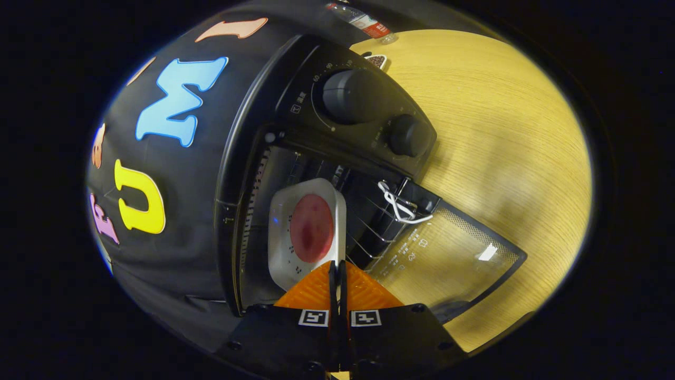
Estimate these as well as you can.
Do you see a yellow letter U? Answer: Yes, on the black surface.
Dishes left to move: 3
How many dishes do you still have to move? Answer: I have 3 dishes left to move.
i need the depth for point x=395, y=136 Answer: 4.5 inches
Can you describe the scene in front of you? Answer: I see a black toaster oven with its door open on a light wood-grain surface. A white dish with something round and red in it is in front of my gripper, and colourful letters are stuck on a black surface to the left.
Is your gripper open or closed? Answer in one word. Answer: Closed.
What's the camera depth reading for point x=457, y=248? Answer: 5.6 inches
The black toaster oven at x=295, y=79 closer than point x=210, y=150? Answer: yes
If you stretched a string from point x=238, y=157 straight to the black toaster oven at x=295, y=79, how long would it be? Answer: 2.2 inches
